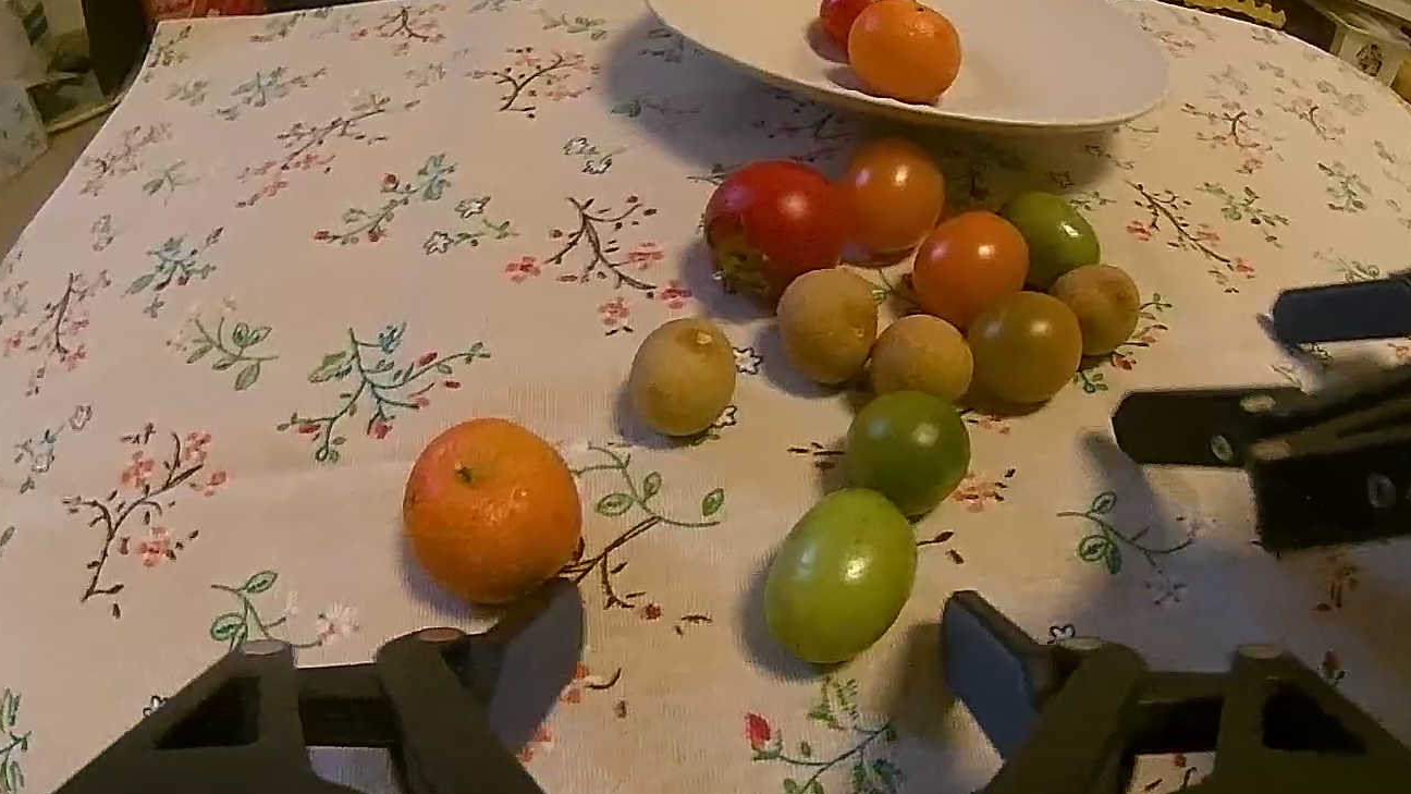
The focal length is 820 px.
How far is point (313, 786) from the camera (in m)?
0.060
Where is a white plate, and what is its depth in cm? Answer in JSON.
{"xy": [1055, 58], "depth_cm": 30.5}
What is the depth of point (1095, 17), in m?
0.307
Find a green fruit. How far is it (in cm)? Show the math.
Pixel: (843, 570)
Endpoints: (793, 654), (889, 502)
Size in pixels = √((889 - 793)² + (654 - 502)²) = 180 px
True size ≈ 3.4 cm
Depth = focal length × true size / size in pixels = 820 × 3.4 / 180 = 15.5 cm
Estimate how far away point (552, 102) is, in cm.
28.2
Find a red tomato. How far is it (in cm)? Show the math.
Pixel: (771, 226)
Endpoints: (714, 262), (834, 187)
Size in pixels = √((834 - 714)² + (262 - 187)²) = 142 px
True size ≈ 3.8 cm
Depth = focal length × true size / size in pixels = 820 × 3.8 / 142 = 21.9 cm
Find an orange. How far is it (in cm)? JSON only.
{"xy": [492, 501], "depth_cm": 14.5}
